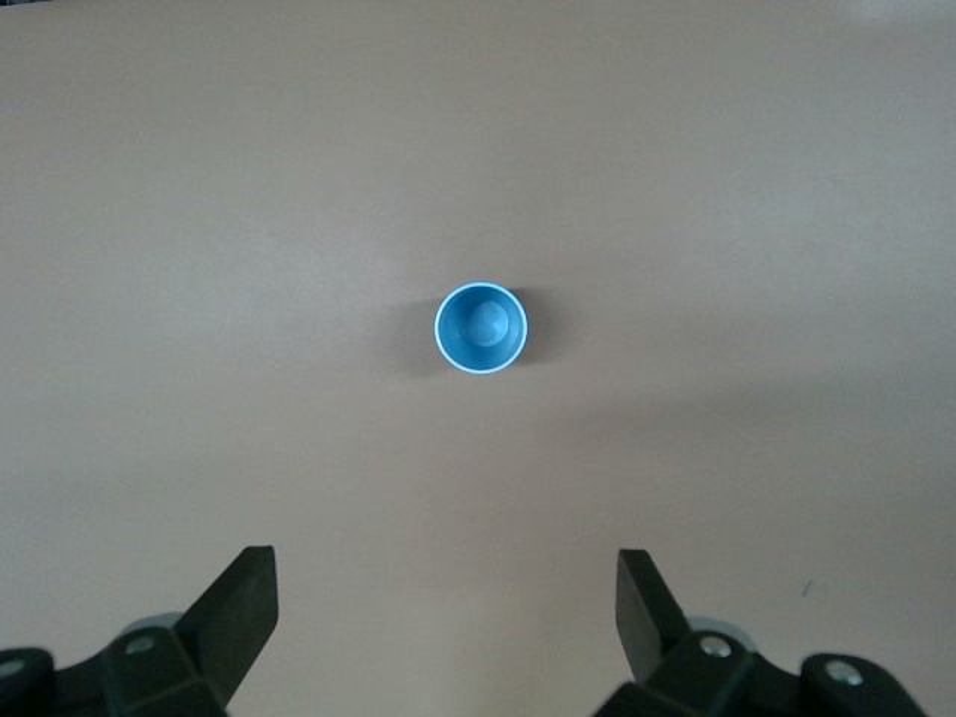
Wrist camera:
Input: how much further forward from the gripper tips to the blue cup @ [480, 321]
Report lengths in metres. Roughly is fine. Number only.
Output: 0.42
